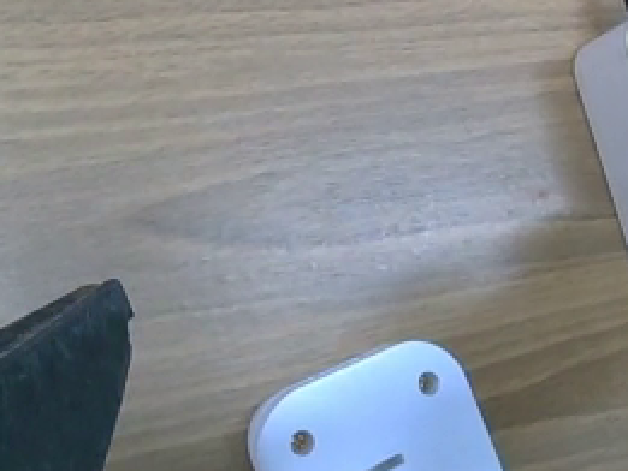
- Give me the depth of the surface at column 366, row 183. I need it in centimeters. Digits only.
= 26.0
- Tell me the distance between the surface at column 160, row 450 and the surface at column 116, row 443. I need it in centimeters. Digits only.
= 1.0
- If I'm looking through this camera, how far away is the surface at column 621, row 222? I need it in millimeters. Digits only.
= 283
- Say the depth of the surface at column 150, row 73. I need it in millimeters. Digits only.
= 247
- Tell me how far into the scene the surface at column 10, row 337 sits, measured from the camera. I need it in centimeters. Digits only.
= 12.4
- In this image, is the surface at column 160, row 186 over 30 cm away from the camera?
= no
